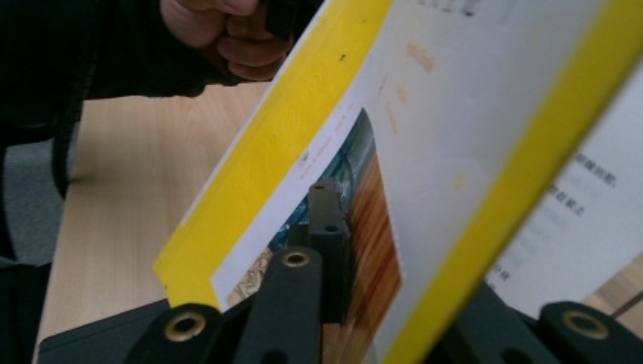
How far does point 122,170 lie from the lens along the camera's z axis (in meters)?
0.341

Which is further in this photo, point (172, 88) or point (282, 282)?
point (172, 88)

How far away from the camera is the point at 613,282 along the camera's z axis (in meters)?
0.306

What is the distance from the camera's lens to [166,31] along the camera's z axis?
0.676 ft

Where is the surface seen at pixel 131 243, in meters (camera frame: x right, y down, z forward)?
(-0.158, 0.051, 0.273)

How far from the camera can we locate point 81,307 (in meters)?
0.226

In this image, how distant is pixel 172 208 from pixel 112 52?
0.141 metres

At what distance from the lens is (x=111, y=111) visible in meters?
0.427

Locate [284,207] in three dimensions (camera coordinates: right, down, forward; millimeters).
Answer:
(-14, 10, 129)

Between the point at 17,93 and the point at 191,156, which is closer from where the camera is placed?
the point at 17,93

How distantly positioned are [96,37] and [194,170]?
15.9 cm

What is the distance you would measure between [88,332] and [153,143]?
251 mm

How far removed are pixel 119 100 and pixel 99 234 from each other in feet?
0.820

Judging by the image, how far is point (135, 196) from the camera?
1.035ft

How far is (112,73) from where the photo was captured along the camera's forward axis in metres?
0.240

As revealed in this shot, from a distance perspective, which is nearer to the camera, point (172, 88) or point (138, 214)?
point (172, 88)

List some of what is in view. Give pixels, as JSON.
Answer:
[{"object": "cover", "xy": [425, 114]}]

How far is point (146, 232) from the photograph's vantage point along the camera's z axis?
283mm
